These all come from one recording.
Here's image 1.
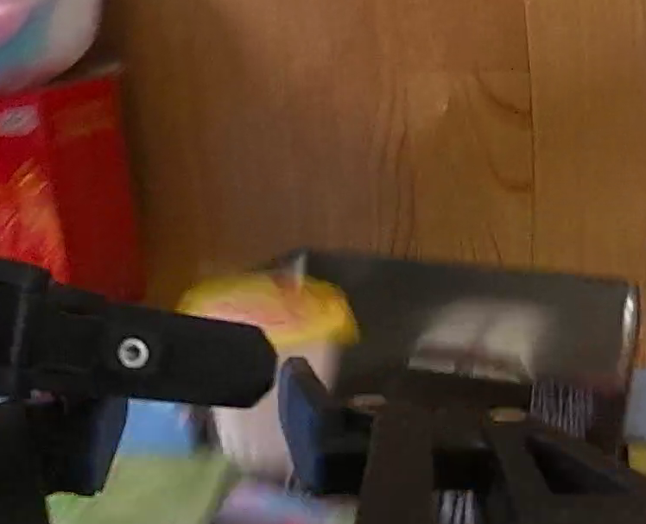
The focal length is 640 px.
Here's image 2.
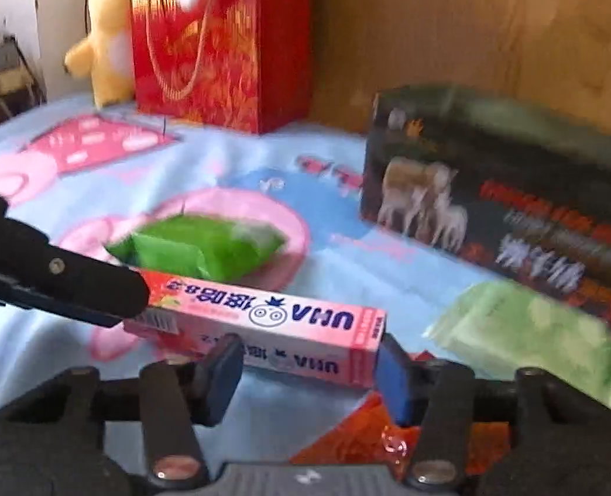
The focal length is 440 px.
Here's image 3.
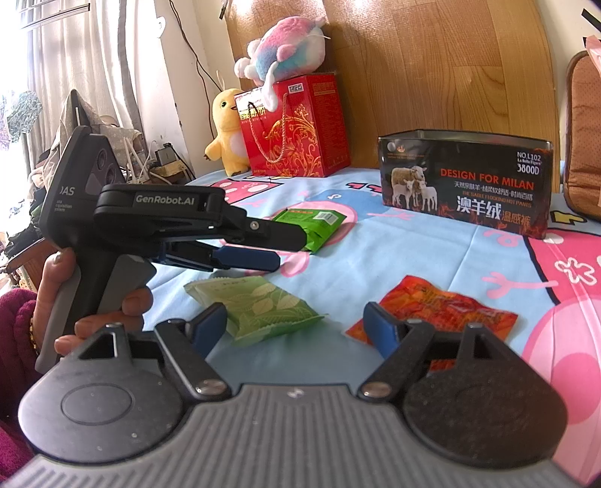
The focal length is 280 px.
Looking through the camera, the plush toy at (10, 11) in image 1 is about 0.374 m away.
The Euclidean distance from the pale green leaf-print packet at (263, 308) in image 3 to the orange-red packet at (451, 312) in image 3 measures 0.110 m.
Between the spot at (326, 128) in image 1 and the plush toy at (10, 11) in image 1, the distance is 0.237 m.
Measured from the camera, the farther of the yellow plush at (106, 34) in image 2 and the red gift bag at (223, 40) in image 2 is the yellow plush.
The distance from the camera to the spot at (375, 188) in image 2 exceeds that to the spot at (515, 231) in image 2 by 0.055 m.
